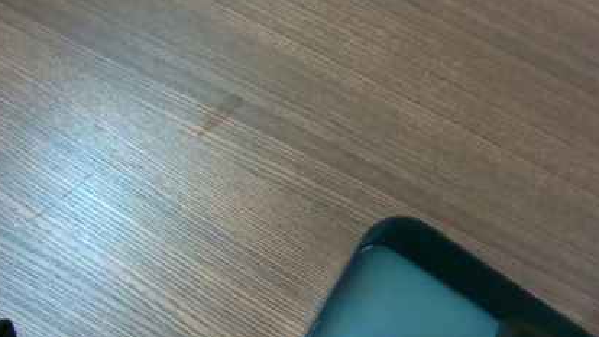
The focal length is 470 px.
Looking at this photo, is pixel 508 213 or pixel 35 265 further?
pixel 508 213

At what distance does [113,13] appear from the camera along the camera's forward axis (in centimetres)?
30.2

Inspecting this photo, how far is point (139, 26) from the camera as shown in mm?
302

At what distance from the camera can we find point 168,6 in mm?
311

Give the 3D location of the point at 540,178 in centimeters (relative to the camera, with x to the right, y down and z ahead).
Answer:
(15.7, 0.7, 32.0)

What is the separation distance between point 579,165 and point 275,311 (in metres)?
0.227

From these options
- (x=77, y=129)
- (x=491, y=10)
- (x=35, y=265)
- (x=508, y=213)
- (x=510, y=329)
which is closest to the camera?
(x=510, y=329)

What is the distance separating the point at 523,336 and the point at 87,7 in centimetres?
31.0

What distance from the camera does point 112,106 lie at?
281 millimetres

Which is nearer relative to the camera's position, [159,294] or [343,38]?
[159,294]

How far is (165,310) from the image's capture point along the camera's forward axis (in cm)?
24.8

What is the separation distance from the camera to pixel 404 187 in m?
0.300

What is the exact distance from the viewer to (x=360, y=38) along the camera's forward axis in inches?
13.03

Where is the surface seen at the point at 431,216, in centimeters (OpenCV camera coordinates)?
(8.1, 3.0, 29.7)

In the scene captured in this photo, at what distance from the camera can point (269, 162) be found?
11.35 inches

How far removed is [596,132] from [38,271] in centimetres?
36.9

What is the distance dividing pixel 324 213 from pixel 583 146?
190 millimetres

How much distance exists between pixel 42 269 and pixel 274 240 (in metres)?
0.129

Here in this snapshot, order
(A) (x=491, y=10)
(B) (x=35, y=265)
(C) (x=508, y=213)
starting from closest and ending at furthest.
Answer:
(B) (x=35, y=265) → (C) (x=508, y=213) → (A) (x=491, y=10)

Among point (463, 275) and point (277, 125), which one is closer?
point (463, 275)

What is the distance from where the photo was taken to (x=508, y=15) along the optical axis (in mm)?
362

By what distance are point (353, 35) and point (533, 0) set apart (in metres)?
0.149

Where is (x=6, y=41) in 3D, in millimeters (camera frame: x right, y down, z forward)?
(-185, -81, 281)
